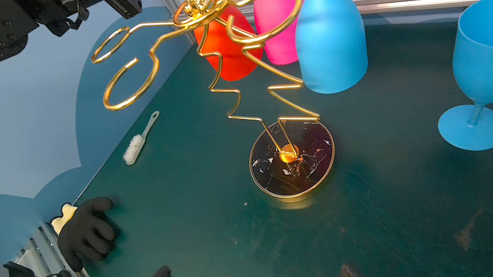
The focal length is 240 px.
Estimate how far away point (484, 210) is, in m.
0.293
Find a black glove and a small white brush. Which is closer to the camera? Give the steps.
Black glove: at (88, 235), depth ≈ 52.6 cm
Small white brush: at (133, 151), depth ≈ 65.3 cm
Depths: 52.6 < 65.3
Answer: black glove
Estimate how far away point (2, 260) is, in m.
0.629
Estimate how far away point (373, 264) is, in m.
0.311
